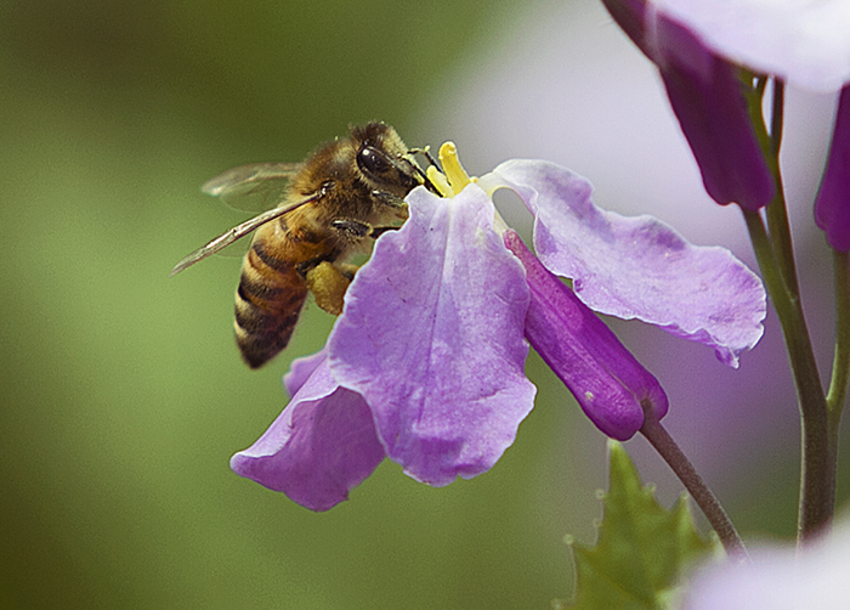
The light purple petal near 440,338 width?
0.3 in.
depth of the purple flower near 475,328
2.5 in.
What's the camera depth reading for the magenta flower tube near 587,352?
2.6 in.
